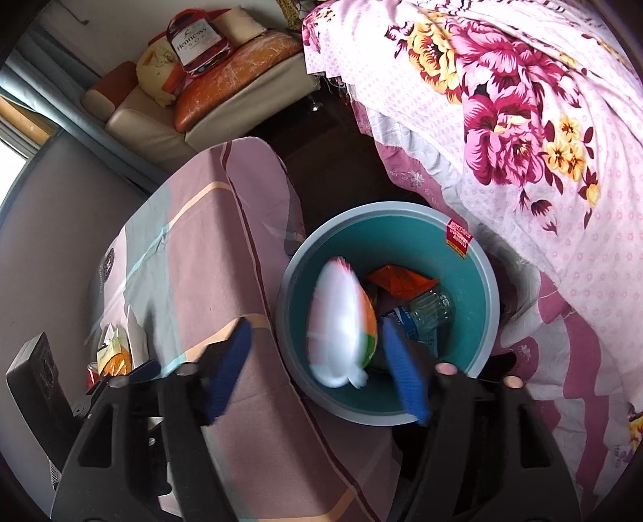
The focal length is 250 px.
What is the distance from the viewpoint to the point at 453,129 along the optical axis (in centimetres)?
23.5

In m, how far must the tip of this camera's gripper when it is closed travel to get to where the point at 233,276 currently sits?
0.152

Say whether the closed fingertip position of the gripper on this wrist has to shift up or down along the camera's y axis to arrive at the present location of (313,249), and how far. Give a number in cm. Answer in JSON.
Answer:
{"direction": "up", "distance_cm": 4.8}

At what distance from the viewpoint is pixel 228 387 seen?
0.287 feet

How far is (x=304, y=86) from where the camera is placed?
0.908 meters

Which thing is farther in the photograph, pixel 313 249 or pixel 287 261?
pixel 287 261

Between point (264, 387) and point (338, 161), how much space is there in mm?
932

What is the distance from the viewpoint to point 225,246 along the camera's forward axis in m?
0.269

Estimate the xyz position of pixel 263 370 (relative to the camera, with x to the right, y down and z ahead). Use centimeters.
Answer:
(-4.9, 10.0, 20.3)

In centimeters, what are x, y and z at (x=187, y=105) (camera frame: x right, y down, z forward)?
(-59.1, -70.0, 84.2)

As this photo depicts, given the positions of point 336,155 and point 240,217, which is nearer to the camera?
point 240,217

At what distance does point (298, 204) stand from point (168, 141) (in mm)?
811

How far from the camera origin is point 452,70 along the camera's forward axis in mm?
174

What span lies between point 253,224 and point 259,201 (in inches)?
4.12

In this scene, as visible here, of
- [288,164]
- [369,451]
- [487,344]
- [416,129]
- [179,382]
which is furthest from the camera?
[288,164]

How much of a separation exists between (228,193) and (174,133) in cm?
85.8

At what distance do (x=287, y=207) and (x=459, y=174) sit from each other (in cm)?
32.7

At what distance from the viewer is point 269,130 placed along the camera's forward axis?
116.7 centimetres

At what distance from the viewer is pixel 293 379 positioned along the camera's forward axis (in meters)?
0.234

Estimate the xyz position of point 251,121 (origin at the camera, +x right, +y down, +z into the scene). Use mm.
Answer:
(-294, -617, 953)

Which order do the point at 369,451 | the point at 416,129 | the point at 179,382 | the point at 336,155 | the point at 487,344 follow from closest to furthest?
the point at 179,382, the point at 487,344, the point at 369,451, the point at 416,129, the point at 336,155

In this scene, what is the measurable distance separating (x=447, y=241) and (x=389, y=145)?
29.0 cm

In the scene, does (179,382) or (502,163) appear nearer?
(179,382)

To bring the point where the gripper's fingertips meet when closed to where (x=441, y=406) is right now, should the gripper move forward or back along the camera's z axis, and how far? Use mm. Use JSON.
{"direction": "back", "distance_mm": 72}

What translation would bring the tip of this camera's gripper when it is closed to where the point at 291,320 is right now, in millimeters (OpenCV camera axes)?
(-31, 33, 146)

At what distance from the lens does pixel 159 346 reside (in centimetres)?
26.4

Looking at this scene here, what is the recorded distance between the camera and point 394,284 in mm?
373
